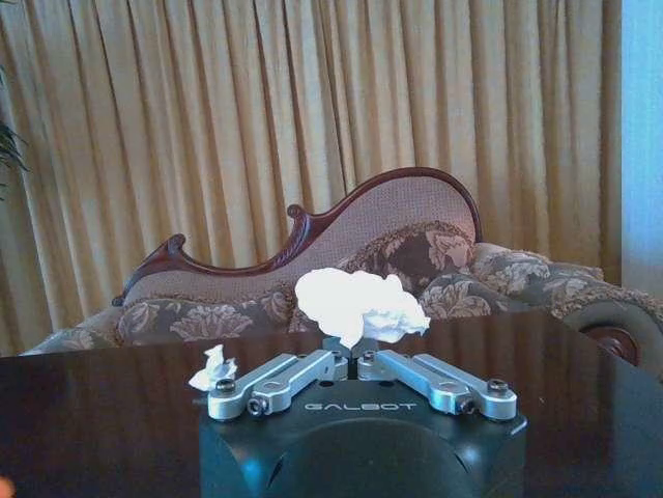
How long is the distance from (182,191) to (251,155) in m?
0.447

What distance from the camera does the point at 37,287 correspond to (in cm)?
241.5

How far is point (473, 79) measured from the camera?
222.2cm

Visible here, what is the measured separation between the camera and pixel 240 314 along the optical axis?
162.9 centimetres

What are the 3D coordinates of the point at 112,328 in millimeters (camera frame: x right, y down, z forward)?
(-862, 311, 1618)

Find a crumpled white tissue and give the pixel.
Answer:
(361, 305)

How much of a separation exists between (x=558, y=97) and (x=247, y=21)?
176.3 centimetres

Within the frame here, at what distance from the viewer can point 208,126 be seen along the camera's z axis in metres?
2.277

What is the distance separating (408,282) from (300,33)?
1.498 meters

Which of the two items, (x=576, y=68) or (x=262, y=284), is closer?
(x=262, y=284)

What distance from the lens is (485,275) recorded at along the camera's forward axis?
4.527ft

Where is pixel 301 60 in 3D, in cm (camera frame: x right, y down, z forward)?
(-13.7, -102.5, 218.0)

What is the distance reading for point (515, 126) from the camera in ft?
7.414

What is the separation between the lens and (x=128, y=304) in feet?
5.425

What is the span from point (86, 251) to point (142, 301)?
3.407 feet

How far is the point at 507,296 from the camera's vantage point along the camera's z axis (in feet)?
3.792

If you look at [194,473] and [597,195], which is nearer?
[194,473]

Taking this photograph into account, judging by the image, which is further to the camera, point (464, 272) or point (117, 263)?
point (117, 263)
